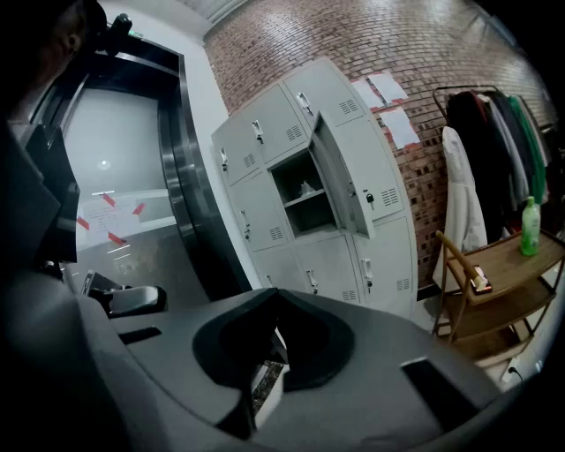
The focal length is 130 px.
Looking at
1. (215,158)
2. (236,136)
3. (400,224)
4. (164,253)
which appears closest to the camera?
(400,224)

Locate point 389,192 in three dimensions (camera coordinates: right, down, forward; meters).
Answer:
(0.473, -0.145, 0.479)

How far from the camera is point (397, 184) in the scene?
45.6 cm

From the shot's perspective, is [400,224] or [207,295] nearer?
[400,224]

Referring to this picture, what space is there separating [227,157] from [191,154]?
0.771ft

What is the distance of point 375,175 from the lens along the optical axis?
490 millimetres

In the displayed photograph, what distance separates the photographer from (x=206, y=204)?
706mm

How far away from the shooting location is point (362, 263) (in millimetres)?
590

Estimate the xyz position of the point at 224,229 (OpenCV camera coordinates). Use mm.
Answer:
(-344, 24, 773)

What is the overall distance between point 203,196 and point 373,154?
897mm

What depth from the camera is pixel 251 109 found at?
64.8 centimetres

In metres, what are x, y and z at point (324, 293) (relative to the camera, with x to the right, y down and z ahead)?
(0.252, 0.401, 0.711)

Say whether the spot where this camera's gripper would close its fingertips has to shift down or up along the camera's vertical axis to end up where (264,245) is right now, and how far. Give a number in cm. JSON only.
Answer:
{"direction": "down", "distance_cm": 7.5}

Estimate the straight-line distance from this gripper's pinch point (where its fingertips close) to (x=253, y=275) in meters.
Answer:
0.859

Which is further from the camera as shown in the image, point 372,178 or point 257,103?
point 257,103

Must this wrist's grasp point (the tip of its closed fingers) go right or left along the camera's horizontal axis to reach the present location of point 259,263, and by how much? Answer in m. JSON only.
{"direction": "left", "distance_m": 0.135}

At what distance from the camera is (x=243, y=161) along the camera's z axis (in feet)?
2.457

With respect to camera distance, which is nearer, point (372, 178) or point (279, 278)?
point (372, 178)

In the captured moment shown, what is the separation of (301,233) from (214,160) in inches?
32.27

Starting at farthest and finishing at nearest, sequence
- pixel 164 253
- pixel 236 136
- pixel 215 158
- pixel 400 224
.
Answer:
pixel 215 158
pixel 236 136
pixel 164 253
pixel 400 224

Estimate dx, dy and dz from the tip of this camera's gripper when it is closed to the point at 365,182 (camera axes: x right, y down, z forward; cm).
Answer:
(37.9, -24.2, 40.8)

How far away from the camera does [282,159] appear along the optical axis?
65.0cm

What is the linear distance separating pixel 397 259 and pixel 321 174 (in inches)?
21.72

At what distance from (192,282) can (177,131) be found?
1084 mm

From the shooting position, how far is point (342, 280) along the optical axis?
2.139ft

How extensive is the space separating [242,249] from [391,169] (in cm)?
94.2

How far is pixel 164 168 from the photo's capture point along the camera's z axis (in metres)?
0.706
